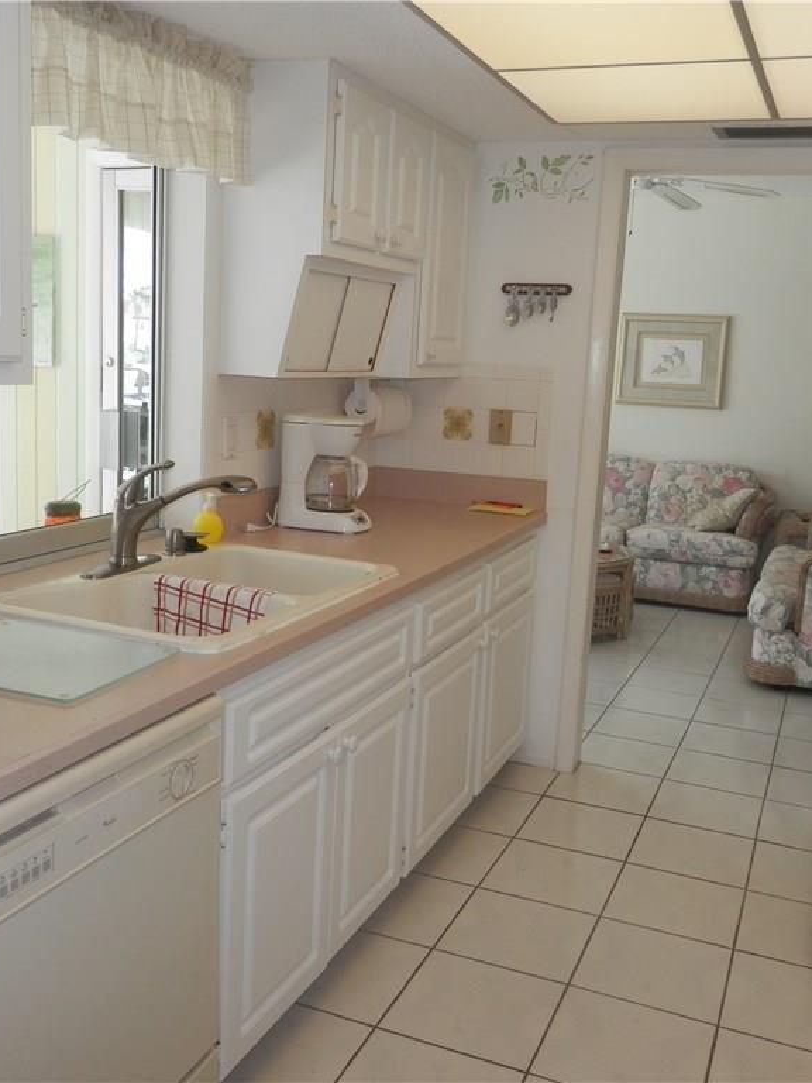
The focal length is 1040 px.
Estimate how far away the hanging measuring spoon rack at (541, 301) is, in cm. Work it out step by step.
Edges: (505, 301), (572, 292)
Physical size ≈ 22.5 cm
Size in pixels = sqrt((572 - 505)^2 + (301 - 292)^2) = 68 px
Distance = focal length * physical size / size in pixels = 1040 * 22.5 / 68 = 344.1 cm
